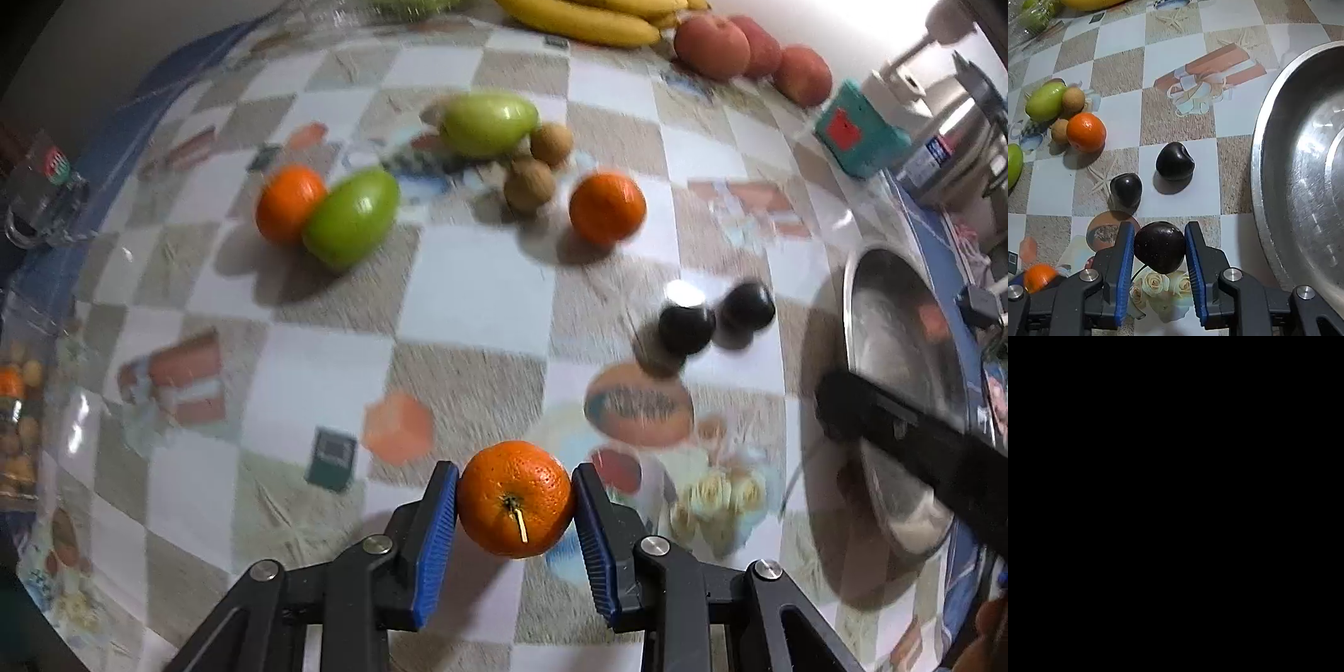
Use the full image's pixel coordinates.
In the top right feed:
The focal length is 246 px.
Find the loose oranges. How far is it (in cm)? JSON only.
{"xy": [1086, 132], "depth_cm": 20.6}
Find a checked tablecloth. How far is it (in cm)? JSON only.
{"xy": [1178, 130], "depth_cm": 21.0}
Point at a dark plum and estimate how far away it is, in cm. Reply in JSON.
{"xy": [1159, 244], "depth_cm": 12.3}
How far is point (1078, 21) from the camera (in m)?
0.324
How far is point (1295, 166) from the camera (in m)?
0.165
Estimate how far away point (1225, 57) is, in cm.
21.5
